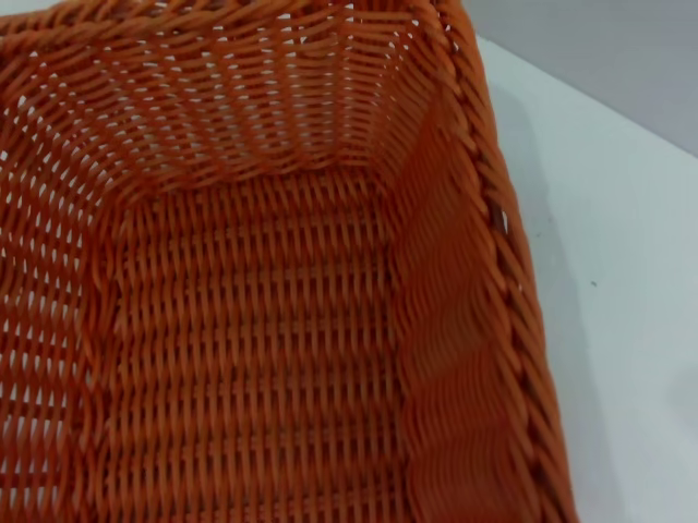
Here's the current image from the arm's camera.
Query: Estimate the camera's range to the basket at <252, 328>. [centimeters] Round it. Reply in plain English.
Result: Looking through the camera, the basket at <252, 328> is about 29 cm away.
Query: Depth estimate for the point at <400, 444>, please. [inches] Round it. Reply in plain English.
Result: The point at <400, 444> lies at roughly 10 in from the camera.
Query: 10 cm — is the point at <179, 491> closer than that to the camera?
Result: No.
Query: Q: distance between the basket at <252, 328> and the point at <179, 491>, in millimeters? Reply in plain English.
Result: The vector from the basket at <252, 328> to the point at <179, 491> has a length of 72 mm.
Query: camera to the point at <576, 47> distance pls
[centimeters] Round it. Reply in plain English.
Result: The point at <576, 47> sits 33 cm from the camera.
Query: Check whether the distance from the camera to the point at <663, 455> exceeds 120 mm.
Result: Yes.
